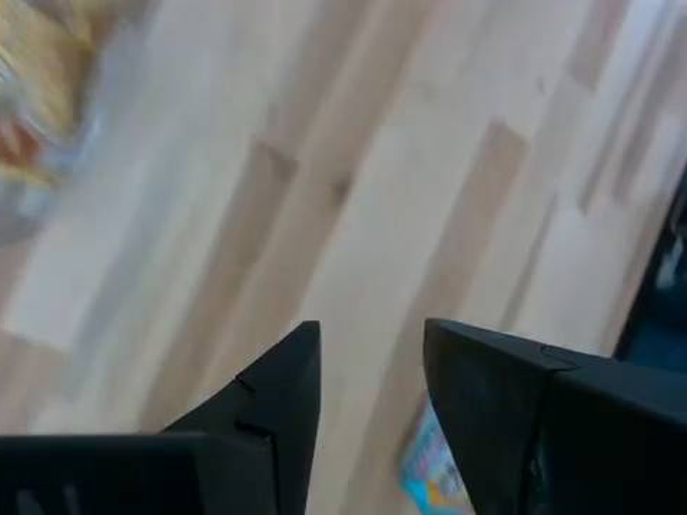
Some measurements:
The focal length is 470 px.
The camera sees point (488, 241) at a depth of 40.9 centimeters.
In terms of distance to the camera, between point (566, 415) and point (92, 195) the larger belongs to point (92, 195).
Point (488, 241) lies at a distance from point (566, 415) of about 36.6 centimeters.
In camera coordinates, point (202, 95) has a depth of 31.5 centimeters.
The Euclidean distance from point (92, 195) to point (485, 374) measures 29.0 centimeters.
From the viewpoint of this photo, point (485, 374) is 7.7 centimeters away.
